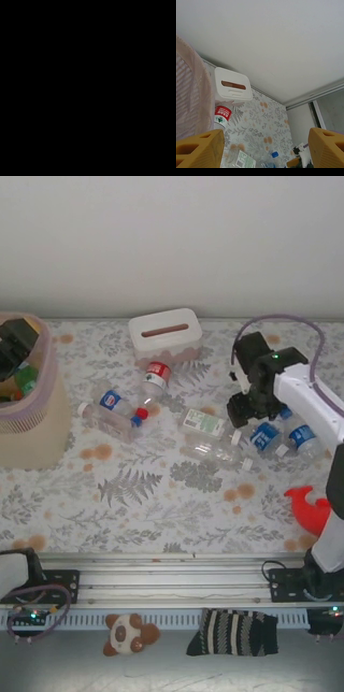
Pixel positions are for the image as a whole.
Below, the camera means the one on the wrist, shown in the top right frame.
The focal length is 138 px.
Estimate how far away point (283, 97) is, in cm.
104.3
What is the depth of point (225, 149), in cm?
49.3
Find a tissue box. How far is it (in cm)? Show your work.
Pixel: (231, 85)
Opposite edges: (229, 70), (234, 103)
Apparent span = √((234 - 229)² + (103 - 70)²) = 33 px
Real span ≈ 13.3 cm
Distance from the camera = focal length × real span / apparent span = 138 × 13.3 / 33 = 55.6 cm
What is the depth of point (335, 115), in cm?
91.5
